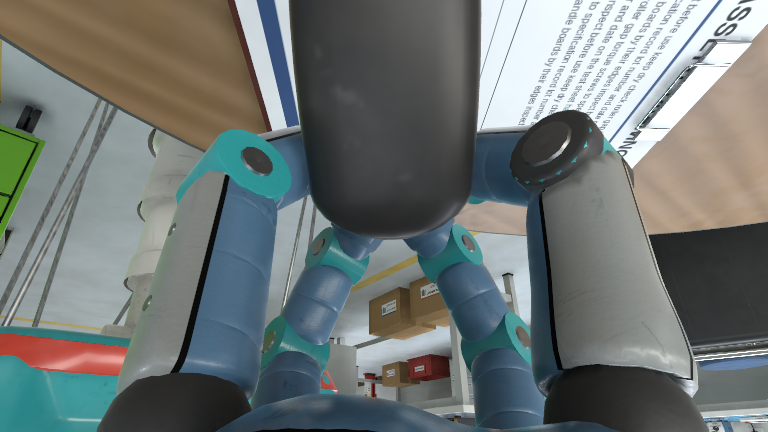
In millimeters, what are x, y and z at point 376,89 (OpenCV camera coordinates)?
(-1, -22, 75)

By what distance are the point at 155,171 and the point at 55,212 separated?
66.97 inches

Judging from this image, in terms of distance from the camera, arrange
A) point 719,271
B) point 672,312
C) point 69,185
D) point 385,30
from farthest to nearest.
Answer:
point 69,185, point 719,271, point 385,30, point 672,312

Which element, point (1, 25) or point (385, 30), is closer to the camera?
point (385, 30)

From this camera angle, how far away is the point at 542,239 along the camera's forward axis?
0.197 ft

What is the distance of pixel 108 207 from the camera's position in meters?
1.856

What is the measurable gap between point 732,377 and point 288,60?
3.943 m

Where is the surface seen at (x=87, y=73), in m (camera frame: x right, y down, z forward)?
(-0.197, -0.095, 0.283)

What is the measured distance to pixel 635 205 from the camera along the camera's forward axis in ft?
0.198

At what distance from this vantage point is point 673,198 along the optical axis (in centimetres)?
43.6

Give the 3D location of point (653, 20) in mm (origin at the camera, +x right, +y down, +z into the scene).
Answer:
(151, -109, 238)

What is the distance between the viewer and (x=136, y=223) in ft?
6.517

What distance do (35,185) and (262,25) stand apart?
1.971 m

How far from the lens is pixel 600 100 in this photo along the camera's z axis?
292mm

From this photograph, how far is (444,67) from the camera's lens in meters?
0.075

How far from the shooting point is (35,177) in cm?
165.0

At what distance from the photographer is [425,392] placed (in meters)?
5.258

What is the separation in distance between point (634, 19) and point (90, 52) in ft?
1.071

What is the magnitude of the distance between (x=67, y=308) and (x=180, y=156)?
328.7 centimetres

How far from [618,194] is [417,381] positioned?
17.779 ft

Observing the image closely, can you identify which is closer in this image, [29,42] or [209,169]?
[209,169]

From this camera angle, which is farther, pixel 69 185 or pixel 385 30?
pixel 69 185

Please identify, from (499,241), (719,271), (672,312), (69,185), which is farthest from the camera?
(499,241)
